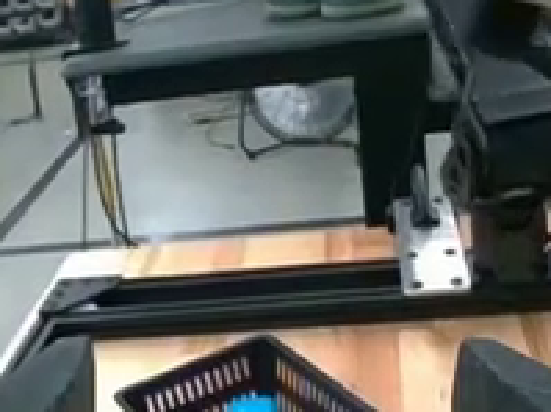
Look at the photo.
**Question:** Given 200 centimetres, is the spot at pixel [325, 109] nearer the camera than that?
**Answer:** No.

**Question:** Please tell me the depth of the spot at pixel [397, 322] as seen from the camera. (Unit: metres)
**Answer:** Maybe 0.716 metres.

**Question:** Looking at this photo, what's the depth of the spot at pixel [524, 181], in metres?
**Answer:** Looks like 0.640 metres.

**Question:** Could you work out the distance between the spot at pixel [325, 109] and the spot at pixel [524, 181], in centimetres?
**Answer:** That's roughly 303.8 centimetres.

